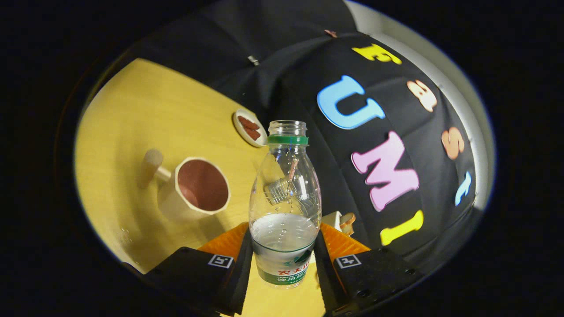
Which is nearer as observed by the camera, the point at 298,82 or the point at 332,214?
the point at 332,214

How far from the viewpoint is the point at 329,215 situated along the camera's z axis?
17.92 inches

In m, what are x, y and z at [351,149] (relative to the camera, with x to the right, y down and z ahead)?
(0.303, -0.075, 0.609)

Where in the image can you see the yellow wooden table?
(145,110)

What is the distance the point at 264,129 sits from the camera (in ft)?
2.603

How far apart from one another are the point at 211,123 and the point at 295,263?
0.526 m

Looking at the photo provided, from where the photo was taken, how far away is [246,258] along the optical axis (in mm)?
79

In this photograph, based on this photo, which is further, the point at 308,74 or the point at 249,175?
the point at 308,74

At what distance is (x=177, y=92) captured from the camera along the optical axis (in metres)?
0.352

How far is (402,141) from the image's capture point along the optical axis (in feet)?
1.702

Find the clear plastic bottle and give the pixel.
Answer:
[285, 207]

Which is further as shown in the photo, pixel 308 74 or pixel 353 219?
pixel 308 74

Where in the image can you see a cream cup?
[194, 189]

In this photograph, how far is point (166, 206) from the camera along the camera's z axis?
0.169 metres

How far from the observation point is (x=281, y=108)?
0.752m

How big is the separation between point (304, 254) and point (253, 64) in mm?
1134

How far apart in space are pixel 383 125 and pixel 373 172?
0.888 ft

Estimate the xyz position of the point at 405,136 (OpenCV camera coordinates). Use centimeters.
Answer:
(58.6, -15.5, 51.4)

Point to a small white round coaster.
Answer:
[249, 128]

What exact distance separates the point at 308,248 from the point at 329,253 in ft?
0.072

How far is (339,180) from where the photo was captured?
62.3 cm
